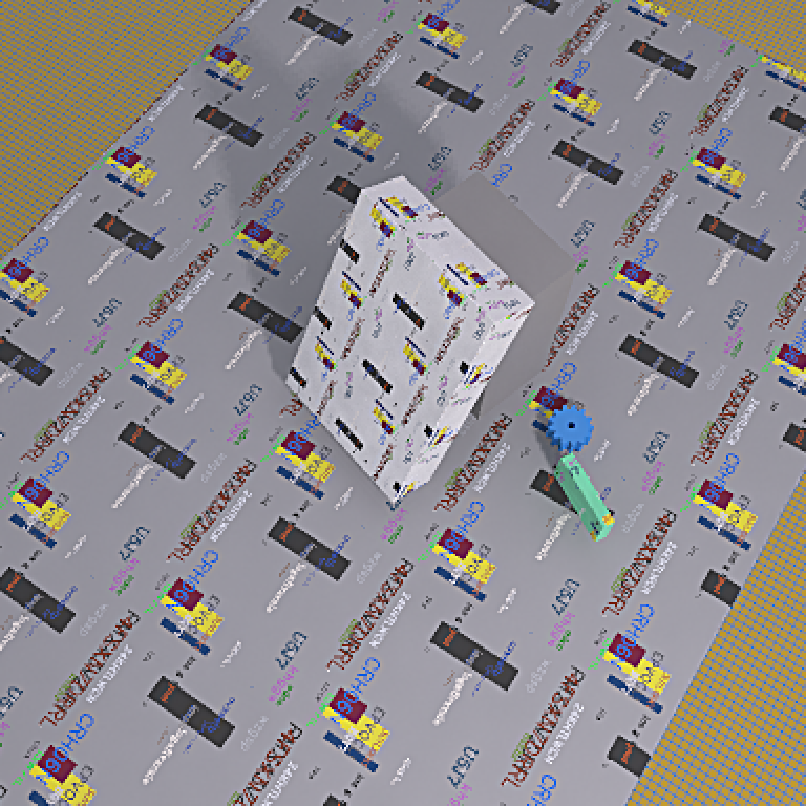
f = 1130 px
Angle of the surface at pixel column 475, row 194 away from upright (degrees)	90
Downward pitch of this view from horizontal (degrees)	64
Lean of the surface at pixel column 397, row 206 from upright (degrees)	68
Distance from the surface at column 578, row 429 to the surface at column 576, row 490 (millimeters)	60
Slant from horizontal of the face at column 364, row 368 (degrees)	68
